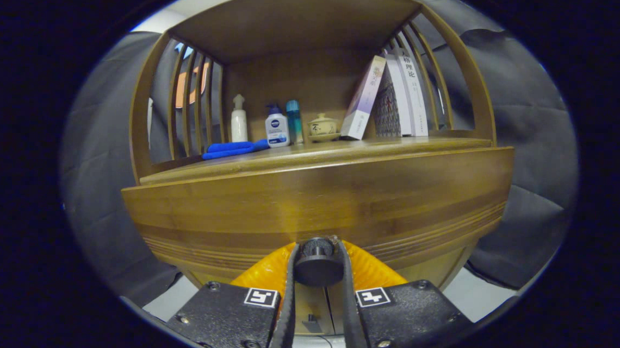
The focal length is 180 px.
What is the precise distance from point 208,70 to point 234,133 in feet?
0.798

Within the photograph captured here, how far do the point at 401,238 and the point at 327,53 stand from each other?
578 millimetres

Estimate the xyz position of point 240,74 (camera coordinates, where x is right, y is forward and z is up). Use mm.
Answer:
(-228, 437, 363)

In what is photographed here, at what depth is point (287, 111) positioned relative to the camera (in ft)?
1.428

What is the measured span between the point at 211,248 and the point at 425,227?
23.4 centimetres

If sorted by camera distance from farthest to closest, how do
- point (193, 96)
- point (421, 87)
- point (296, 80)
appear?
point (296, 80), point (193, 96), point (421, 87)

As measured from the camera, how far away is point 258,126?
0.482 m

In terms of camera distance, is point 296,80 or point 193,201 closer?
point 193,201

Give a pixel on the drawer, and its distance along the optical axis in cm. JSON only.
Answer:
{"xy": [316, 204], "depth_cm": 14.4}

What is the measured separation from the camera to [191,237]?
0.509 ft

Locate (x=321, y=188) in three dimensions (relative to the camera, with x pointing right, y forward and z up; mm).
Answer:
(9, 142, -14)

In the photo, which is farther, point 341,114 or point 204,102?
point 341,114

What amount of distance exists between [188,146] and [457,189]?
46.5cm

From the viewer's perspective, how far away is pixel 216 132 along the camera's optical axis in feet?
1.438

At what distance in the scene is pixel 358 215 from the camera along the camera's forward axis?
0.479ft

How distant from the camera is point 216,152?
35.5 cm

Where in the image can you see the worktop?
[349,149]

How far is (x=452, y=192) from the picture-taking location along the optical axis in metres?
0.141

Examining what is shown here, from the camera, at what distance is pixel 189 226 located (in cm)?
15.3
